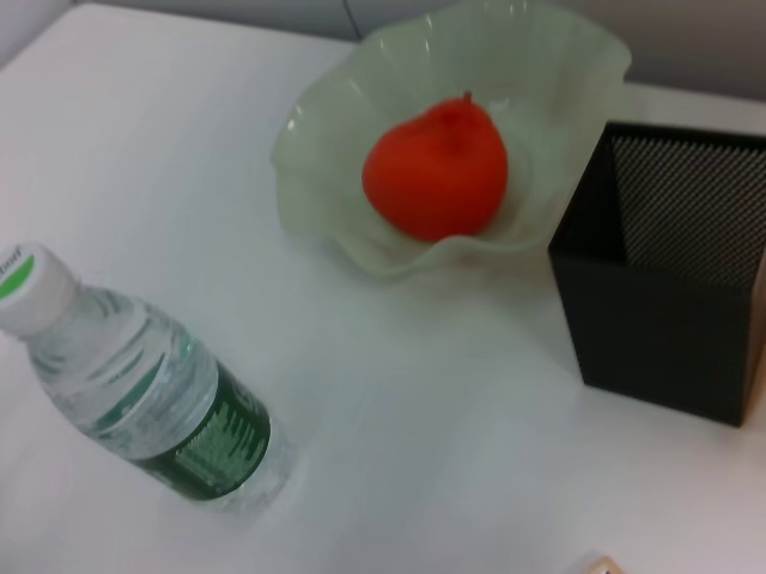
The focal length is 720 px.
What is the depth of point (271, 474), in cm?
36.1
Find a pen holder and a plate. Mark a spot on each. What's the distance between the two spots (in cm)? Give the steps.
Pen holder: pixel (669, 275), depth ~ 24.9 cm
Plate: pixel (324, 144), depth ~ 46.7 cm
Difference across the image ~ 16.4 cm
Depth difference = 46.7 - 24.9 = 21.8 cm
Distance = sqrt(difference across the image**2 + depth difference**2) = sqrt(16.4**2 + 21.8**2) = 27.3 cm
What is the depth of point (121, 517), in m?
0.392
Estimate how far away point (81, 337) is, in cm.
27.3
